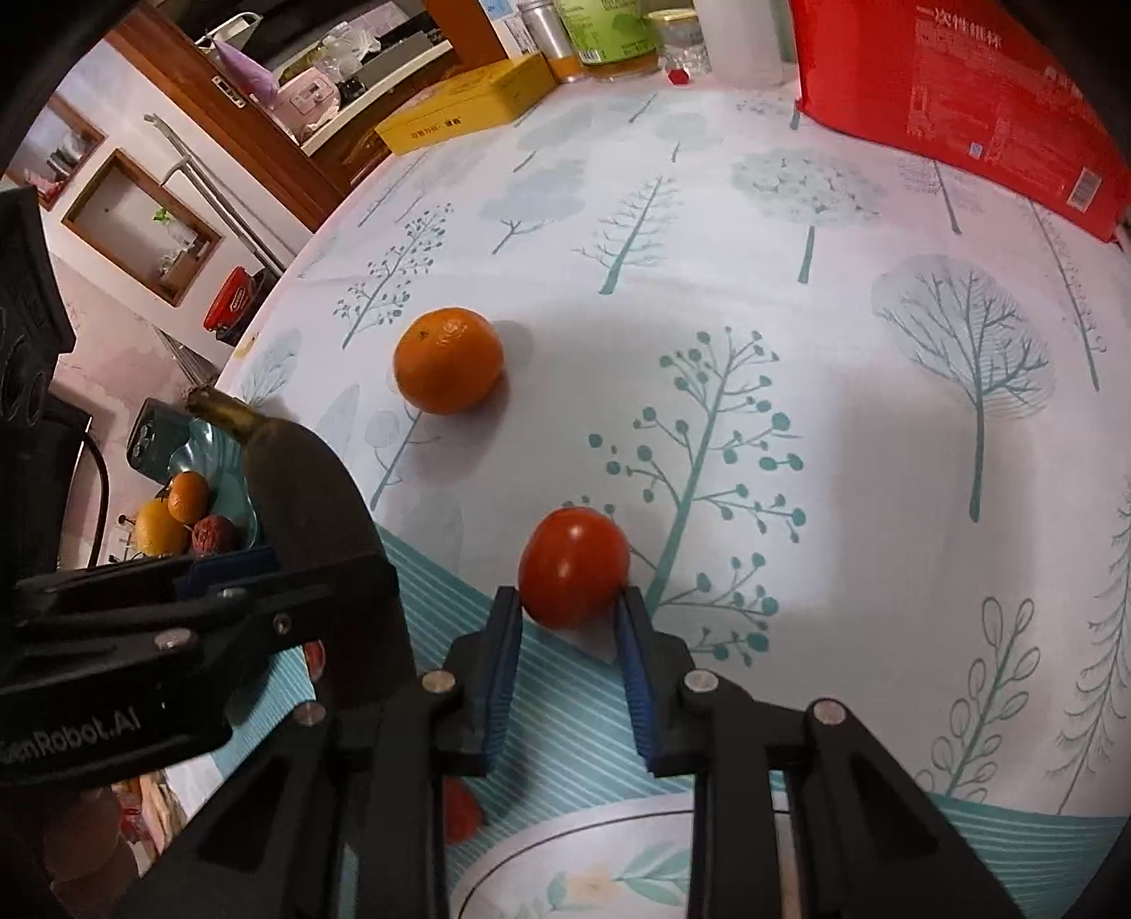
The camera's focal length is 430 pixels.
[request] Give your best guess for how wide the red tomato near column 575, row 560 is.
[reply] 3 centimeters
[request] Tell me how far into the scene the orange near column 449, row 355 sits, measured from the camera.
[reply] 15 centimeters
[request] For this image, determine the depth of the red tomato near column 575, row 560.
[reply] 11 centimeters
